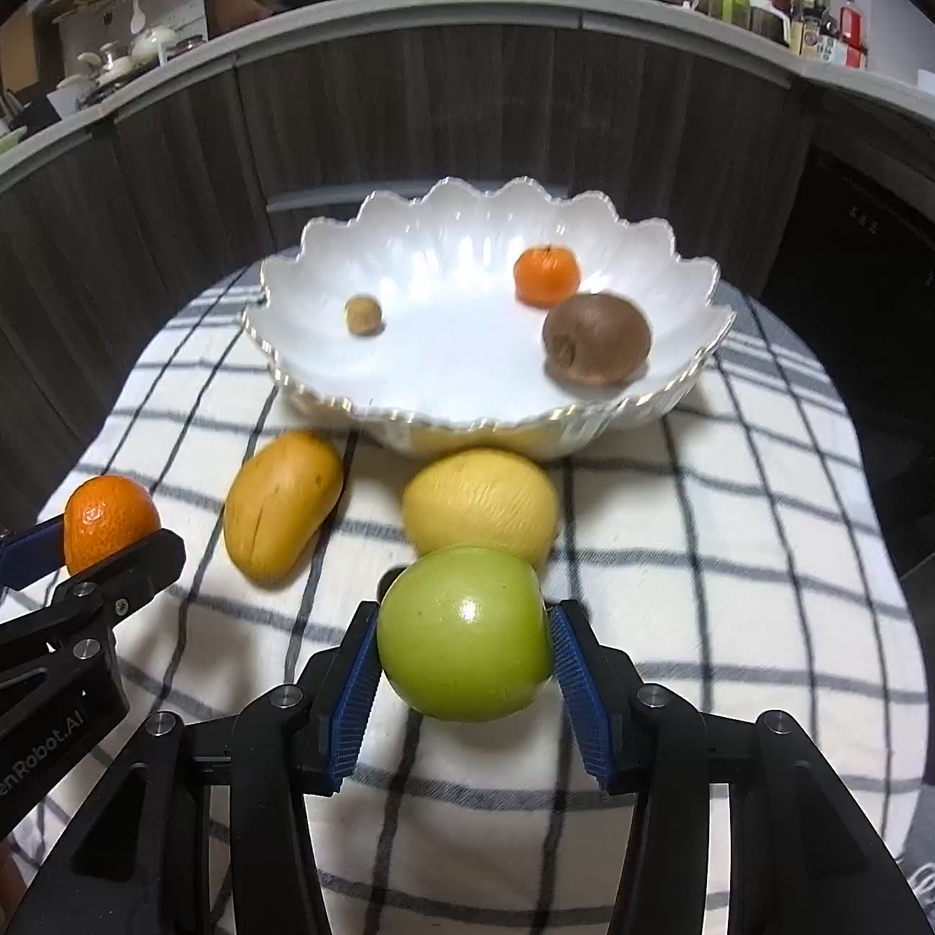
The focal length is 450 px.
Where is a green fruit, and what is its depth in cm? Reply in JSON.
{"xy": [462, 637], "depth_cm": 9.3}
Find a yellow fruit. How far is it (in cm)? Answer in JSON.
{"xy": [490, 498], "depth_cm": 15.6}
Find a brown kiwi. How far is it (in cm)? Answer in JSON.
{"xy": [598, 339], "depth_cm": 20.9}
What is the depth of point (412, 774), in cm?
14.2
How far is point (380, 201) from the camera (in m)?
0.291
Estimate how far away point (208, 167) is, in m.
0.589
